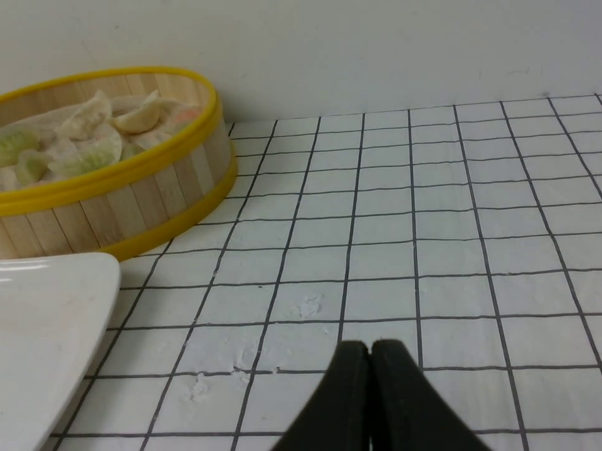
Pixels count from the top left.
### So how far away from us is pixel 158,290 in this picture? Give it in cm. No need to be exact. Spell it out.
forty-one centimetres

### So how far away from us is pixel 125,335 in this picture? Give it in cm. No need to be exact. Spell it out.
thirty-eight centimetres

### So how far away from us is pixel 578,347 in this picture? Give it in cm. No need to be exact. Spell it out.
thirty centimetres

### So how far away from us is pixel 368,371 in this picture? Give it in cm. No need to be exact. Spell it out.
ten centimetres

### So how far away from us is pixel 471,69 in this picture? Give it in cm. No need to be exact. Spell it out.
fifty-eight centimetres

